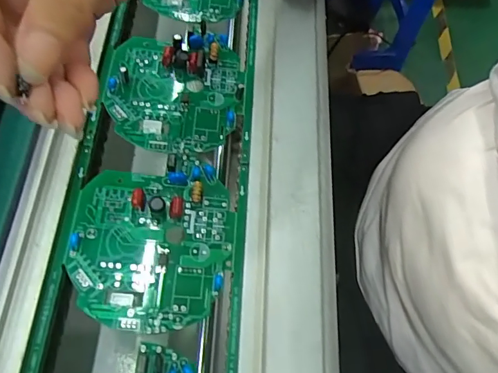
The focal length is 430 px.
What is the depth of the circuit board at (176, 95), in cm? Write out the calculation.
Edges: (102, 93), (241, 93)
Physical size ~ 8.5 cm
Apparent size = 241 - 102 = 139 px
Depth = focal length * physical size / apparent size = 430 * 8.5 / 139 = 26.3 cm
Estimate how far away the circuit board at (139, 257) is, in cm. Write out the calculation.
Edges: (179, 160), (178, 329)
Physical size ~ 9.0 cm
Apparent size = sqrt((179 - 178)**2 + (329 - 160)**2) = 169 px
Depth = focal length * physical size / apparent size = 430 * 9.0 / 169 = 22.9 cm
